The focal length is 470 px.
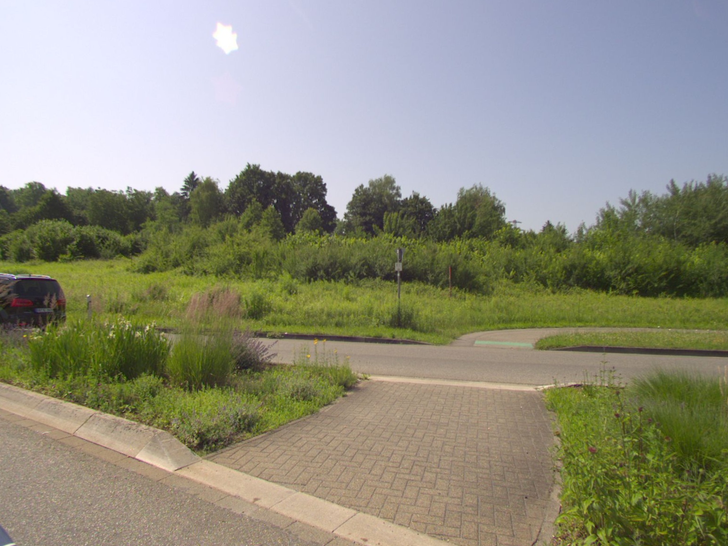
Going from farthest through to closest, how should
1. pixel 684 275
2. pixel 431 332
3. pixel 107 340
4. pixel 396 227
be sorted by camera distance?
pixel 396 227 → pixel 684 275 → pixel 431 332 → pixel 107 340

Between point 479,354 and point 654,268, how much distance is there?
20412 mm

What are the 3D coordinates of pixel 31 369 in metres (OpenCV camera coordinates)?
(-4.67, 1.32, 6.36)

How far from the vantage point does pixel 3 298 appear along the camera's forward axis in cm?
845

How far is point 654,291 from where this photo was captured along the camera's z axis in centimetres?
2591

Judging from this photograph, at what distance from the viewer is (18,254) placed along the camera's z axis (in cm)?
4477

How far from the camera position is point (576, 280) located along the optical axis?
26930mm

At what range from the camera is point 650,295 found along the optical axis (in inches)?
1016

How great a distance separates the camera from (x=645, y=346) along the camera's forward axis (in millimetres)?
11359

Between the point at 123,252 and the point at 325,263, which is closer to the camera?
the point at 325,263

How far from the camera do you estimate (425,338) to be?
502 inches

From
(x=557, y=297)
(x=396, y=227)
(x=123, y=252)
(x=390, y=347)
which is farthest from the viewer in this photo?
(x=123, y=252)

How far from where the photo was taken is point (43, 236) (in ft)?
151

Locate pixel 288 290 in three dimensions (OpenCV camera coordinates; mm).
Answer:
(-3438, 798, 21190)

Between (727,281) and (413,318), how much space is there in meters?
20.3

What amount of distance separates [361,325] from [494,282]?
1455 cm

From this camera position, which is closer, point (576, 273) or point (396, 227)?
point (576, 273)

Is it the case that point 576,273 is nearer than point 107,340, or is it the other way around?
point 107,340

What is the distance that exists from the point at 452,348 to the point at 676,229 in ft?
219

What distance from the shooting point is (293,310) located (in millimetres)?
16113

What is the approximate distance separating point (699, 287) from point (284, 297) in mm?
22555

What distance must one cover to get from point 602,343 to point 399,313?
552cm

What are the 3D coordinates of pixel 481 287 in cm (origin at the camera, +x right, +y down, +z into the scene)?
(649, 76, 2644)
